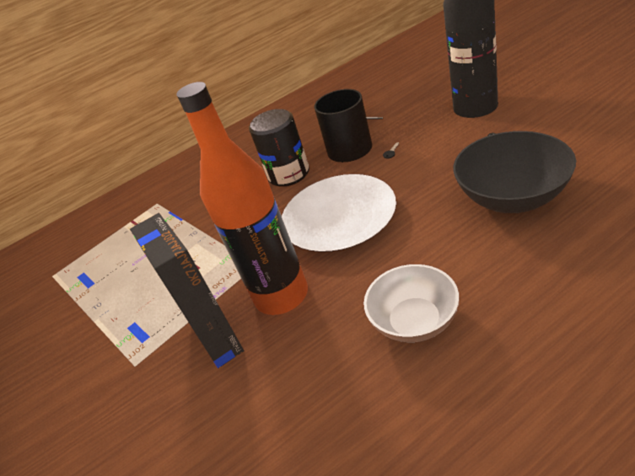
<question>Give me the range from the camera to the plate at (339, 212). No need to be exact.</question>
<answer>approx. 0.81 m</answer>
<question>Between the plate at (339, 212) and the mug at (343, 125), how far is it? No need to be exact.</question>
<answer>approx. 0.15 m</answer>
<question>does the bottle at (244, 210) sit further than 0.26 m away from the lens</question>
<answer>yes</answer>
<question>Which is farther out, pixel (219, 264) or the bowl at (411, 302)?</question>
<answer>pixel (219, 264)</answer>
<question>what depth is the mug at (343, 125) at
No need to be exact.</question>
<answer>approx. 0.86 m</answer>
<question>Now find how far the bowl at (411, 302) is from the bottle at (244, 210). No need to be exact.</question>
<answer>approx. 0.23 m</answer>
